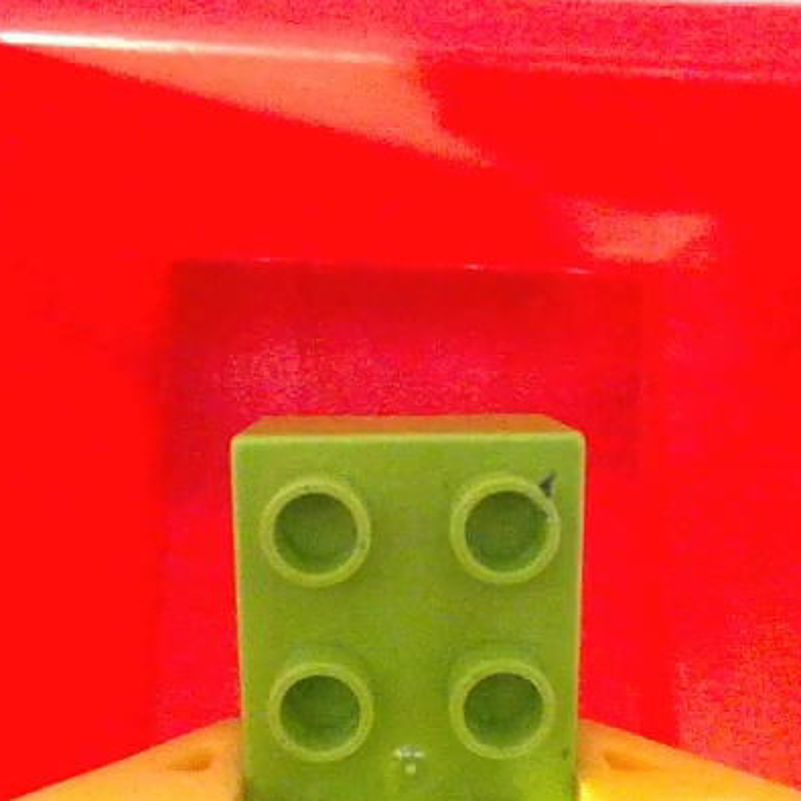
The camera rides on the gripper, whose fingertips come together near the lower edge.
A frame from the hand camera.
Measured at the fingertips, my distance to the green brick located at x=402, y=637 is 2.7 cm.
